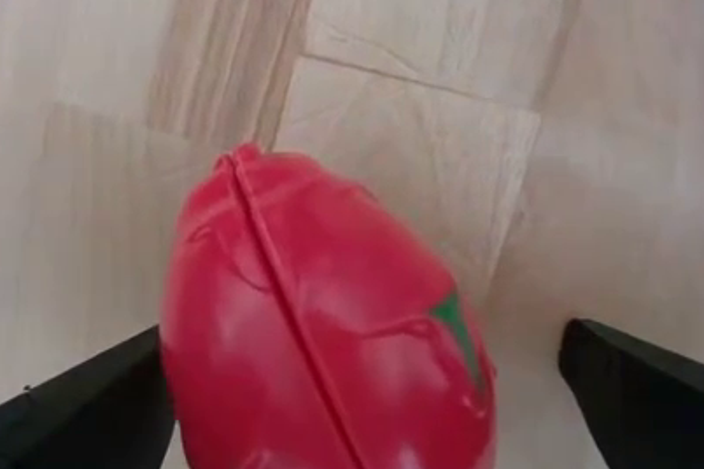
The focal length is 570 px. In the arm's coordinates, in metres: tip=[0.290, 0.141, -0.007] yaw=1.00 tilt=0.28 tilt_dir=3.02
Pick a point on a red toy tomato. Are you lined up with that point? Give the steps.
Red toy tomato: at (324, 403)
Where the gripper would land: (376, 344)
Offset right in the picture ≈ -0.005 m
Offset up in the picture ≈ 0.005 m, ignoring height (the point only appears below the landing spot because of the viewpoint)
Picture right, in the arm's axes = (cos(yaw), sin(yaw)) = (cos(1.00), sin(1.00)) = (0.540, 0.841)
Picture up, in the arm's axes = (-sin(yaw), cos(yaw)) = (-0.841, 0.540)
Move = offset right × picture right + offset up × picture up = -0.005 × (0.540, 0.841) + 0.005 × (-0.841, 0.540) = (-0.007, -0.002) m
Goal = tip + move = (0.290, 0.141) + (-0.007, -0.002) = (0.283, 0.139) m
Distance to move = √((-0.007)² + (-0.002)²) = 0.007 m
Lined up (within 0.02 m)? 0.007 < 0.02, so yes
